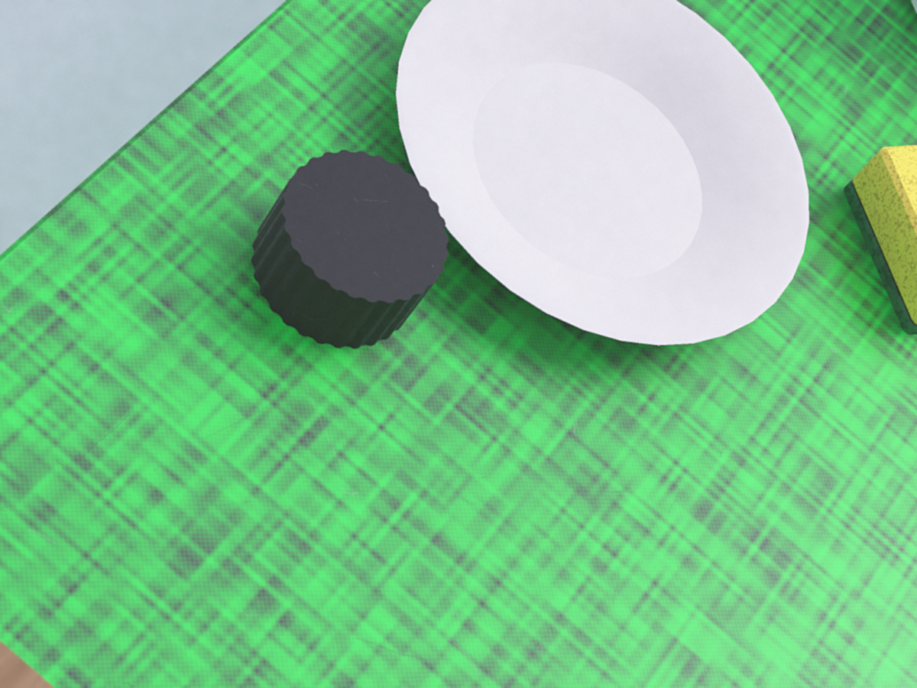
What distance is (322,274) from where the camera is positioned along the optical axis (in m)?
0.78

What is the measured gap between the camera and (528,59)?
0.89 metres

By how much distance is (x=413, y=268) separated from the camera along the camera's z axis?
2.596 feet

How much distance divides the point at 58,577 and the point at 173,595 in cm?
3.5

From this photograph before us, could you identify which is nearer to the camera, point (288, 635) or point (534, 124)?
point (288, 635)

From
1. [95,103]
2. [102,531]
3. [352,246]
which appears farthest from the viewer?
[95,103]

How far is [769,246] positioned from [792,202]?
22mm

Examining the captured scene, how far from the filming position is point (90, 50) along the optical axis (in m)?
1.64

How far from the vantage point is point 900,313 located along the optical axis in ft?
2.98

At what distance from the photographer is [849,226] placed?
923 mm

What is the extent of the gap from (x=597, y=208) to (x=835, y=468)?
125 mm

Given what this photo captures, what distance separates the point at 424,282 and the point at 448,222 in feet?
0.12

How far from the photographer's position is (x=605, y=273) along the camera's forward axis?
0.86m

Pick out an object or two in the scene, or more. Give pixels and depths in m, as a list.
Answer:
- cap (349, 249): 0.785 m

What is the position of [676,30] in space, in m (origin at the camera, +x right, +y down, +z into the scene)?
(0.082, -0.117, 0.914)

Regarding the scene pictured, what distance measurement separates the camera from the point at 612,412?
83.5cm

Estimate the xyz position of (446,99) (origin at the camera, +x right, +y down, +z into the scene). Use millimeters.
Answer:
(-4, -86, 860)

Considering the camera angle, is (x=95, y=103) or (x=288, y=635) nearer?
(x=288, y=635)
